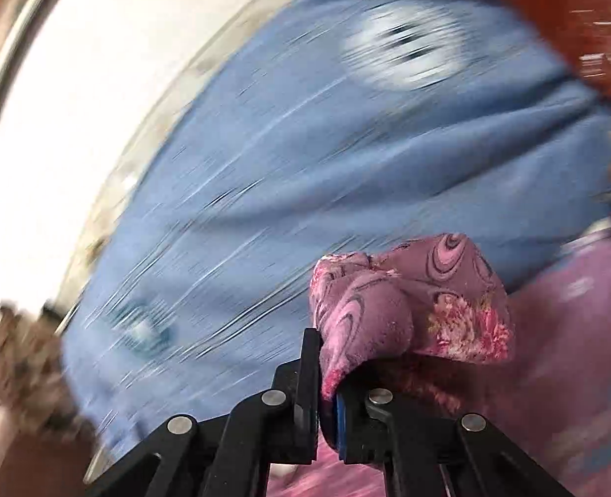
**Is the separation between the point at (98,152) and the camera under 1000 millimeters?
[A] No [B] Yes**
[B]

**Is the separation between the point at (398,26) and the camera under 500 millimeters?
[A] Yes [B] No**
[A]

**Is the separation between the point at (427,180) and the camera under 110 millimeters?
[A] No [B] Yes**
[A]

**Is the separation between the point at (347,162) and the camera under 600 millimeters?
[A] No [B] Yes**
[B]

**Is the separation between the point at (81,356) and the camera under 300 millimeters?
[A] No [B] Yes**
[A]

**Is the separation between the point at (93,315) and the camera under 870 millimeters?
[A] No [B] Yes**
[B]

